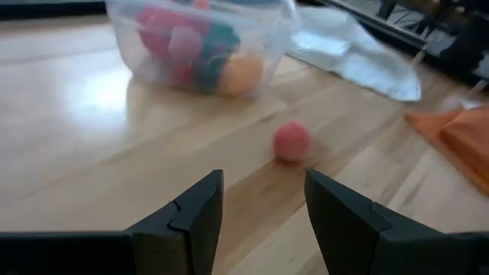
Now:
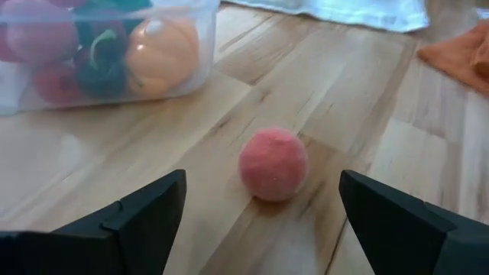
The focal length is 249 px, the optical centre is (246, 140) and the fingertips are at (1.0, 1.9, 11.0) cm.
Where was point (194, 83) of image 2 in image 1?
[253, 93]
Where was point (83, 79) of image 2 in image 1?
[197, 74]
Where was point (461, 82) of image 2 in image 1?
[427, 140]
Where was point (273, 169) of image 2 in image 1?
[292, 141]
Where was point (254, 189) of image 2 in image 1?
[278, 150]
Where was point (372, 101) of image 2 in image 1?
[361, 133]
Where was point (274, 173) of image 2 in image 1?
[292, 143]
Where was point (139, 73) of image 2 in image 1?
[227, 79]
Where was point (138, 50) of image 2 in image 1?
[230, 66]
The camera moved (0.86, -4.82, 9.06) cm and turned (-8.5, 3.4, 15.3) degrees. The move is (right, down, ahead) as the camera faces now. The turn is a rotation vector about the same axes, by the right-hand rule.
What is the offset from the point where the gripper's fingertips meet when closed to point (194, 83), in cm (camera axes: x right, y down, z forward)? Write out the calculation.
In image 1: (253, 93)
Lens distortion: small
Corrected for the turn = (253, 93) rotated by (8.5, -3.4, -15.3) degrees = (220, 55)
Shift in y = 55 - 83 = -28 px
Pixels from centre = 55 - 140 = -85 px
Depth = (focal length × move down - pixels from centre × move ahead) / shift = (249 × (-4.82) - (-85) × 9.06) / (-28) = (-1200.18 - (-770.1)) / (-28) = -430.08 / (-28) = 15.4 cm
Right of the camera = (x - centre x) × depth / focal length = (194 - 246) × 15.4 / 249 = -3.2 cm
Down from the camera = (y - centre y) × depth / focal length = (83 - 140) × 15.4 / 249 = -3.5 cm
Offset = (right, down, depth) - fingertips = (-3.2, -3.5, 15.4) - (1.0, 1.9, 11.0) = (-4.2, -5.4, 4.4) cm
If I closed now, would that point be between the fingertips? no
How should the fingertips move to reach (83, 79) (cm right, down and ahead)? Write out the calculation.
In image 1: (197, 74)
Lens distortion: small
Corrected for the turn = (197, 74) rotated by (8.5, -3.4, -15.3) degrees = (157, 50)
Shift in x = 157 - 83 = 74 px
Pixels from centre = 157 - 246 = -89 px
Depth = (focal length × move right - pixels from centre × move ahead) / shift = (249 × 0.86 - (-89) × 9.06) / 74 = (214.14 - (-806.34)) / 74 = 1020.48 / 74 = 13.8 cm
Right of the camera = (x - centre x) × depth / focal length = (83 - 246) × 13.8 / 249 = -9.0 cm
Down from the camera = (y - centre y) × depth / focal length = (79 - 140) × 13.8 / 249 = -3.4 cm
Offset = (right, down, depth) - fingertips = (-9.0, -3.4, 13.8) - (1.0, 1.9, 11.0) = (-10.0, -5.3, 2.8) cm
If I closed now, would that point be between the fingertips? no
